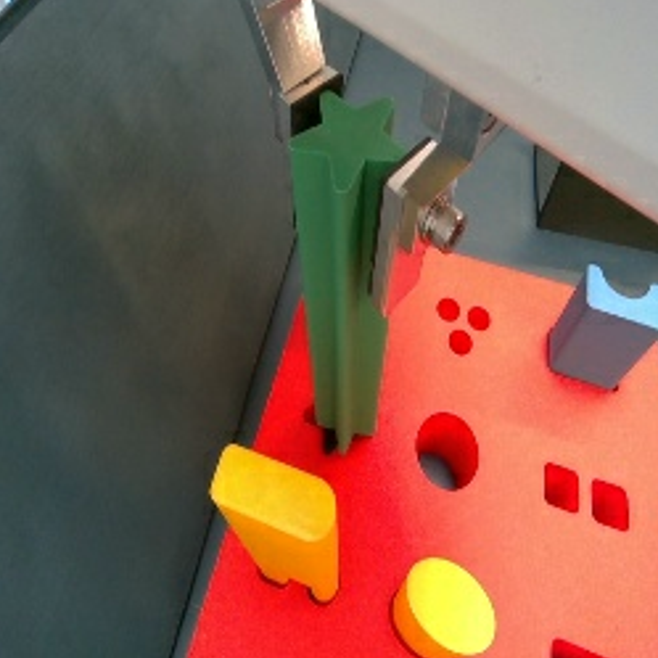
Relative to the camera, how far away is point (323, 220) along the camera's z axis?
0.443 feet

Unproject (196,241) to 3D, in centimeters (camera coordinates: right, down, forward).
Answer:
(-9.4, -4.6, 29.2)

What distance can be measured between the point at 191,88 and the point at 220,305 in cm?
12.6

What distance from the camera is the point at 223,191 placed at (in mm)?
315

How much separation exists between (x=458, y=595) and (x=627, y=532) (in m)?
0.120

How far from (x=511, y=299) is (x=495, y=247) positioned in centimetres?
9.7

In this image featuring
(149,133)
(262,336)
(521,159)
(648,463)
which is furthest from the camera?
(521,159)

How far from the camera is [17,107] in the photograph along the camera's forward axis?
0.222m

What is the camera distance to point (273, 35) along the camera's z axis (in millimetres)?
121

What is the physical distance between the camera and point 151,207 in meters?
0.271

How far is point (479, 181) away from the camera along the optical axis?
0.401 metres

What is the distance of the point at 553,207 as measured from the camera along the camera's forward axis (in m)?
0.356

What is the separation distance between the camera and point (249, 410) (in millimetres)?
302

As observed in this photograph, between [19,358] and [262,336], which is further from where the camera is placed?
[262,336]

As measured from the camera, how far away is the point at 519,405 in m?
0.248

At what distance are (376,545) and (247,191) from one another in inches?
8.79

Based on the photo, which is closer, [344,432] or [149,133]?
[344,432]

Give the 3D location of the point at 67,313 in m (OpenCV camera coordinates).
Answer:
(-0.144, -0.007, 0.224)

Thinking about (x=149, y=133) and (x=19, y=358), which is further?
(x=149, y=133)

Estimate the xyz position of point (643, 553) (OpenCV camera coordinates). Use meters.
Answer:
(0.161, 0.086, 0.213)

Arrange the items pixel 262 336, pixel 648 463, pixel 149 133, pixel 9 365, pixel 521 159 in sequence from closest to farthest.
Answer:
1. pixel 9 365
2. pixel 648 463
3. pixel 149 133
4. pixel 262 336
5. pixel 521 159

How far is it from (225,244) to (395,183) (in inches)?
8.76

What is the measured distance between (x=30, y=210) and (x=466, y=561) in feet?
0.886
